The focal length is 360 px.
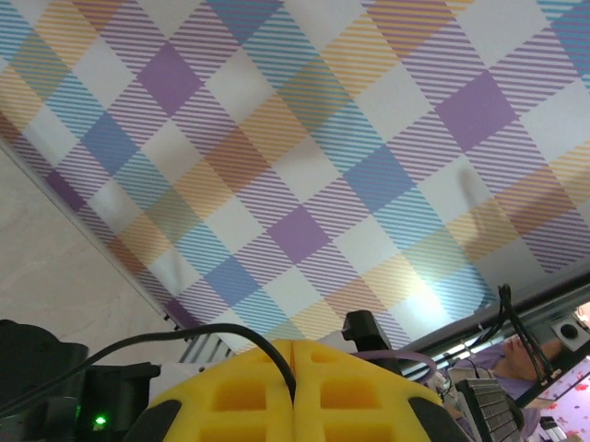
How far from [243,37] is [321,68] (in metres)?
0.131

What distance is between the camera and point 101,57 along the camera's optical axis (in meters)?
0.613

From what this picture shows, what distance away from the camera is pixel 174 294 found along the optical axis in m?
0.764

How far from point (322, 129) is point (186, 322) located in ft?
1.645

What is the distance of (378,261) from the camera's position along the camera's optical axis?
66.2 centimetres

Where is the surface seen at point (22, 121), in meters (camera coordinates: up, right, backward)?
(0.193, -0.509, -0.682)

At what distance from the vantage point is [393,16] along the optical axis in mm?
516

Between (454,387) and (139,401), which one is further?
(454,387)

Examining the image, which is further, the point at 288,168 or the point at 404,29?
the point at 288,168

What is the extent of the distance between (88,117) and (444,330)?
77.0cm

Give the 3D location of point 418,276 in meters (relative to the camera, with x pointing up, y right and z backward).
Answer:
(-0.100, 0.236, -0.660)

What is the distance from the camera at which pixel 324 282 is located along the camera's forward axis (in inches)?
27.44

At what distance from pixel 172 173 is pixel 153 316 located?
0.886 ft

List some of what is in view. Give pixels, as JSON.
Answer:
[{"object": "thin black cable", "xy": [184, 334]}]

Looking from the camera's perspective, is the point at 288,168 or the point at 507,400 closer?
the point at 288,168

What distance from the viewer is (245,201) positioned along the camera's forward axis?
0.663 meters

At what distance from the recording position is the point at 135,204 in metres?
0.704

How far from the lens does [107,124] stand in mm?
656
